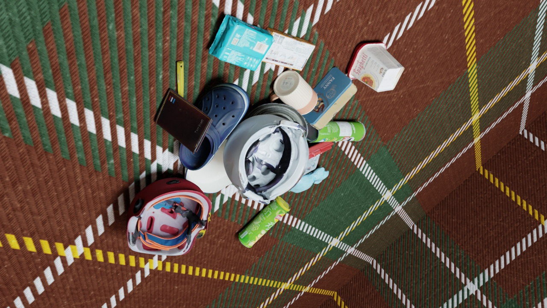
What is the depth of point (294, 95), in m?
1.010
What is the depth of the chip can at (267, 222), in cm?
144.5
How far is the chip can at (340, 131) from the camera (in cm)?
129.2
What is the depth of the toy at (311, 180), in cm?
143.8
